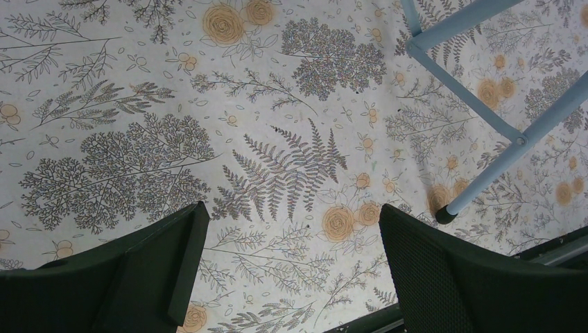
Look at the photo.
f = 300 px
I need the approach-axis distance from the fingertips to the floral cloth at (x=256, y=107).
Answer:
16 cm
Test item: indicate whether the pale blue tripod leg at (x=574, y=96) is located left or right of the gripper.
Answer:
Right
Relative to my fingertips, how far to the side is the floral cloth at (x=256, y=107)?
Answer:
Left 4 cm
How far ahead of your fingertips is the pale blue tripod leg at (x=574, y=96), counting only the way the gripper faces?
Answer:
9 cm
